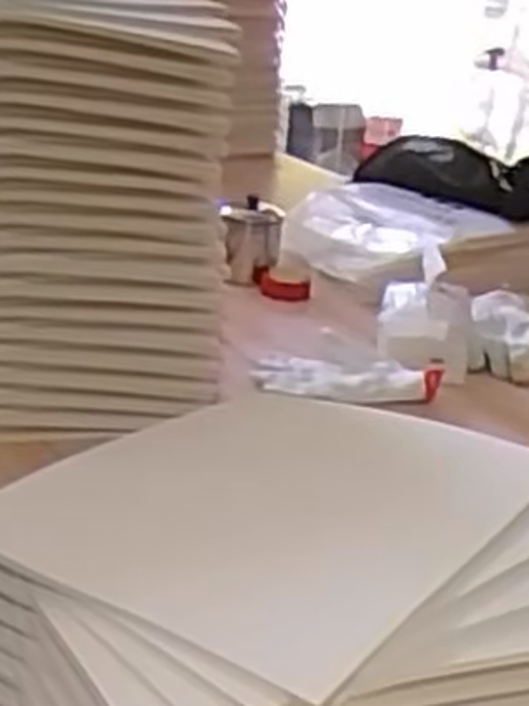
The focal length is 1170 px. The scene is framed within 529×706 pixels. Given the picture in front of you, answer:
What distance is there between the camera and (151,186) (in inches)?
43.02

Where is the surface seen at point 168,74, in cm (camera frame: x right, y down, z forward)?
(-8.4, -23.9, 105.4)

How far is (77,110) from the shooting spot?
101.4 cm

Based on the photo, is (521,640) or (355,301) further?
(355,301)

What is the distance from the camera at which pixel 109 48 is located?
1.02 meters

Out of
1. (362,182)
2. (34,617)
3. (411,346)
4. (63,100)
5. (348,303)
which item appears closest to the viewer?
(34,617)

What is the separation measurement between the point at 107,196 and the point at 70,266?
70 millimetres

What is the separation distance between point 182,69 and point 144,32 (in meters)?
0.04

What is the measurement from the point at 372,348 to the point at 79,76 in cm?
53.2

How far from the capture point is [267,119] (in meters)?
2.62

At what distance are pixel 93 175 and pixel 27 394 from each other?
0.21 metres

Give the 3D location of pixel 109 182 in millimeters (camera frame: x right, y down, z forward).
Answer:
(-139, -150, 1068)

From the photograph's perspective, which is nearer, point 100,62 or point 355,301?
point 100,62

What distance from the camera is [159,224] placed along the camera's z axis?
1111mm

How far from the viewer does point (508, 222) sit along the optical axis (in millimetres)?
1809

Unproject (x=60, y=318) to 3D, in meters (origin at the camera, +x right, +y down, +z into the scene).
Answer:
(-0.187, -0.031, 1.079)

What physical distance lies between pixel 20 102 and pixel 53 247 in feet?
0.43

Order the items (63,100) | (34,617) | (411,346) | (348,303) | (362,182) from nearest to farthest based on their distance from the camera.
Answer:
1. (34,617)
2. (63,100)
3. (411,346)
4. (348,303)
5. (362,182)

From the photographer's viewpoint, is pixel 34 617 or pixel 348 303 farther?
pixel 348 303

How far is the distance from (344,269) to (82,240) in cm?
70.2

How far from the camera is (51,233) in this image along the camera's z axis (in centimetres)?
105.4

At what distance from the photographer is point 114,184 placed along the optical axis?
3.514ft

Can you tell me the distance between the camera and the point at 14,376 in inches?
42.61
